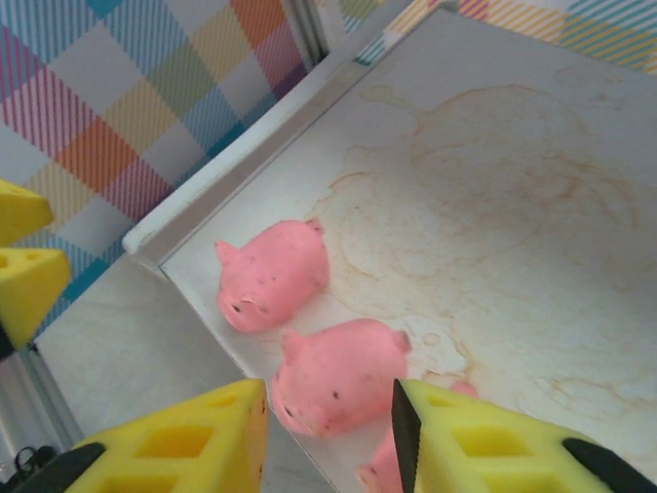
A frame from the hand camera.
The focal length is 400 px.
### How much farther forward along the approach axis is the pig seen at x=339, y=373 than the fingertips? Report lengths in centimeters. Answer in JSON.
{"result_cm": 2}

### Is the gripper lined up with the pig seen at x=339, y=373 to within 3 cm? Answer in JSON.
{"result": true}

